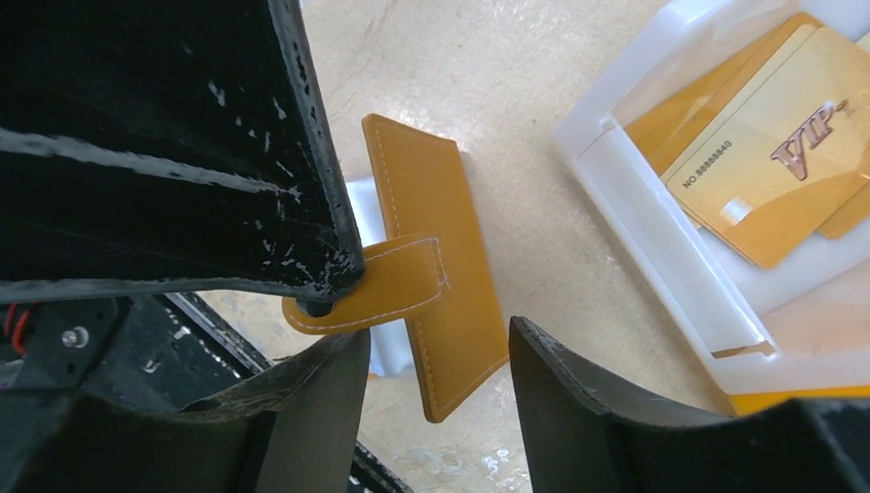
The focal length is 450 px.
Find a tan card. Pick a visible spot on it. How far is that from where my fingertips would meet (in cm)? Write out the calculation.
Where the fingertips would meet: pixel (437, 332), depth ≈ 14.8 cm
Tan card: pixel (775, 172), depth ≈ 17.9 cm
Forward = object depth − fingertip depth = 17.9 − 14.8 = 3.1 cm
Right of the fingertips ≈ 13.7 cm
Down from the fingertips ≈ -5.9 cm
Distance = √(forward² + right² + down²) = √(3.1² + 13.7² + (-5.9)²) = 15.2 cm
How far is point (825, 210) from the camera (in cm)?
17.5
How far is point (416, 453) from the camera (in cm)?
22.7
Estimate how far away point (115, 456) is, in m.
0.040
